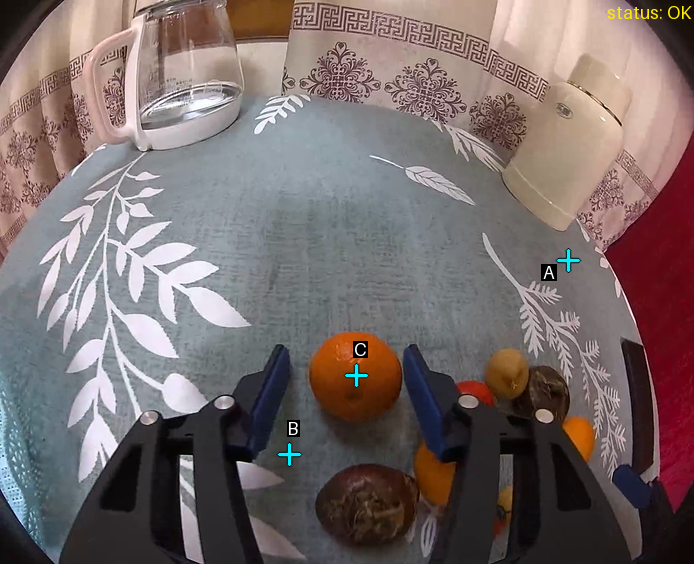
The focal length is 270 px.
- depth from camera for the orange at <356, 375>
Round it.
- 0.10 m.
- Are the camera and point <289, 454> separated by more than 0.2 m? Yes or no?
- No.
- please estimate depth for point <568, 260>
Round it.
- 0.22 m.
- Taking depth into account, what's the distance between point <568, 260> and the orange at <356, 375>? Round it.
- 0.29 m.
